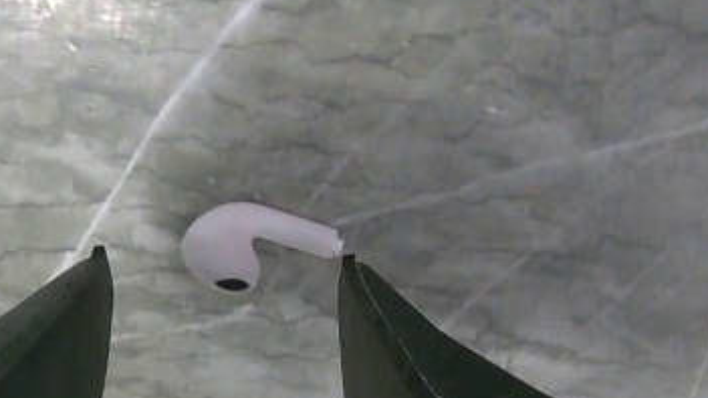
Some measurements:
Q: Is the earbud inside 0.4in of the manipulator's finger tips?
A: Nope.
